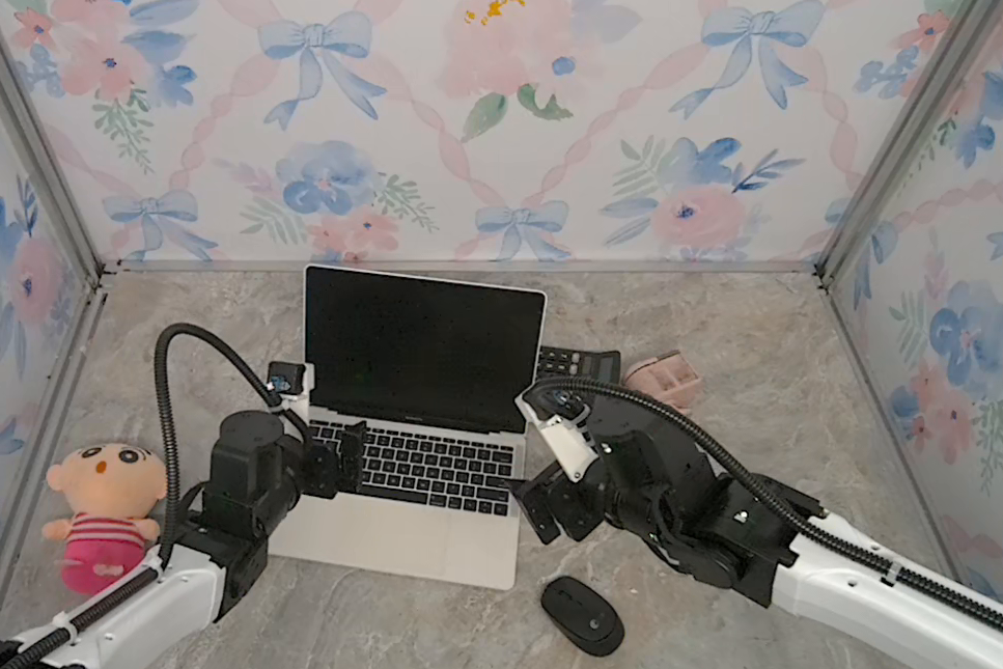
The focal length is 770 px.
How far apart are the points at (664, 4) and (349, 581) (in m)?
0.788
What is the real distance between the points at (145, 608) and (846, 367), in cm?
99.5
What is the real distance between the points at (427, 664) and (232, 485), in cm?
34.1
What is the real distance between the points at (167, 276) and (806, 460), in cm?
96.1
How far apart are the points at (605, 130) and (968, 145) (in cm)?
44.3
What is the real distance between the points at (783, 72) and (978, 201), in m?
0.284
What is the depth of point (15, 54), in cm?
97.6
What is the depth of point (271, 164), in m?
1.118
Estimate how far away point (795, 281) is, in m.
1.220
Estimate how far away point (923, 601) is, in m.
0.477
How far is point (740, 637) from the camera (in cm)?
87.0
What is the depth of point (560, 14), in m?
0.949
